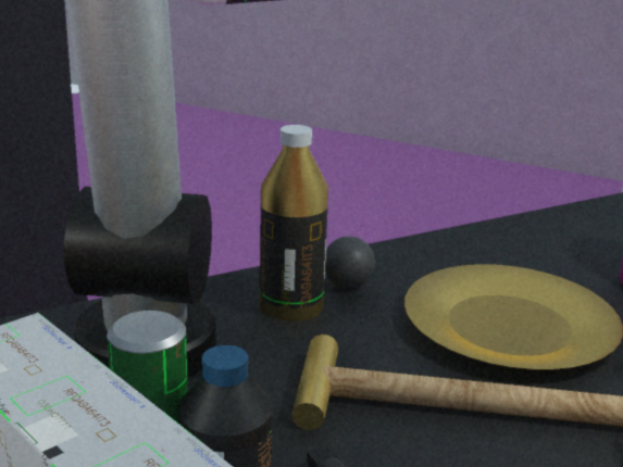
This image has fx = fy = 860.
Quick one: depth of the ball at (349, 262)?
90.7 cm
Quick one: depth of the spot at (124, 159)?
67.5 cm
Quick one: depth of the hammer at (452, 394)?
72.7 cm
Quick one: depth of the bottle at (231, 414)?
55.5 cm
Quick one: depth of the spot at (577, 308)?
89.4 cm
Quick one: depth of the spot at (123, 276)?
72.3 cm
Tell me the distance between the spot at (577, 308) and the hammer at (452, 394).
23.6 cm
